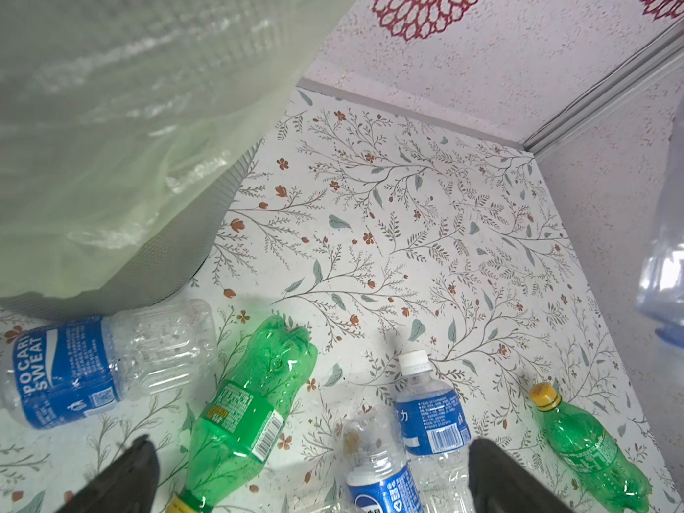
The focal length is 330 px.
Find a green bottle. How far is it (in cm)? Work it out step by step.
Position in the image: (239, 425)
Endpoints: (201, 413), (270, 449)
Size in the image = sqrt((270 - 201)**2 + (449 - 413)**2) = 78 px
Physical size ~ 5.6 cm
Distance from the camera = focal length * physical size / size in the image = 330 * 5.6 / 78 = 23.7 cm
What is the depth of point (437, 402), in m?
0.305
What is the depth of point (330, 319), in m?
0.358
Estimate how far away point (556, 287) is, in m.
0.549
